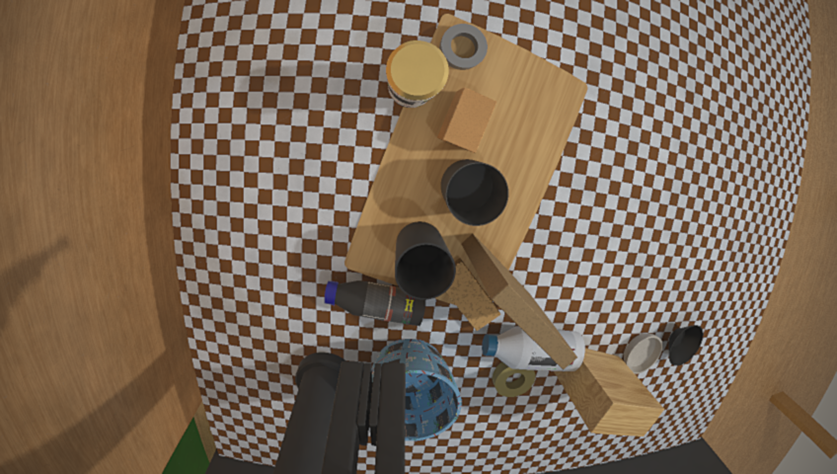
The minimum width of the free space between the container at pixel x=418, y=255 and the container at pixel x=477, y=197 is 2.9 centimeters.
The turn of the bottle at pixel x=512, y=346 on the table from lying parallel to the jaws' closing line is 9 degrees.
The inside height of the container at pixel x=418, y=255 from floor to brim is 9.2 centimeters.
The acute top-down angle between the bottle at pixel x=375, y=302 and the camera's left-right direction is 12 degrees.
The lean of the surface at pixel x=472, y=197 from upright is 90 degrees.
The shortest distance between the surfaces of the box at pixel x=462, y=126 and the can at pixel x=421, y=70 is 2.6 centimeters.
